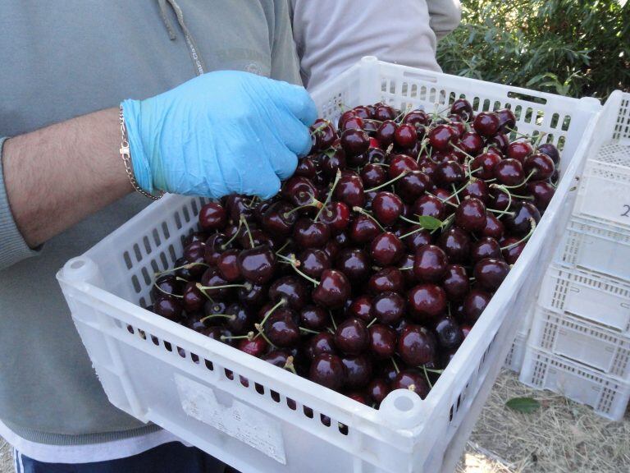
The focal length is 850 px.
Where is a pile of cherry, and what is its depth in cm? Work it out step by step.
Location: (369, 247)
Edges: (195, 329), (556, 155)
Span in pixels = √((556 − 195)² + (329 − 155)²) = 401 px
Real span ≈ 31.4 cm
Depth = focal length × real span / span in pixels = 850 × 31.4 / 401 = 66.6 cm
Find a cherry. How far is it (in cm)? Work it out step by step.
Location: (331, 289)
Edges: (323, 305), (341, 273)
Span in pixels = √((341 − 323)² + (305 − 273)²) = 37 px
Real span ≈ 2.7 cm
Depth = focal length × real span / span in pixels = 850 × 2.7 / 37 = 62.0 cm
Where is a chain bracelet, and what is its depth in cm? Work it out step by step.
Location: (128, 161)
Edges: (119, 107), (152, 199)
Span in pixels = √((152 − 119)² + (199 − 107)²) = 98 px
Real span ≈ 7.0 cm
Depth = focal length × real span / span in pixels = 850 × 7.0 / 98 = 60.7 cm
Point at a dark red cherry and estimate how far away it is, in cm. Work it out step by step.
Location: (417, 346)
Edges: (407, 325), (424, 364)
Span in pixels = √((424 − 407)² + (364 − 325)²) = 43 px
Real span ≈ 2.9 cm
Depth = focal length × real span / span in pixels = 850 × 2.9 / 43 = 57.3 cm
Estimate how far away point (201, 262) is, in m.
0.691
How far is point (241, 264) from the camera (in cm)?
63.7
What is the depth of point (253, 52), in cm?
80.3
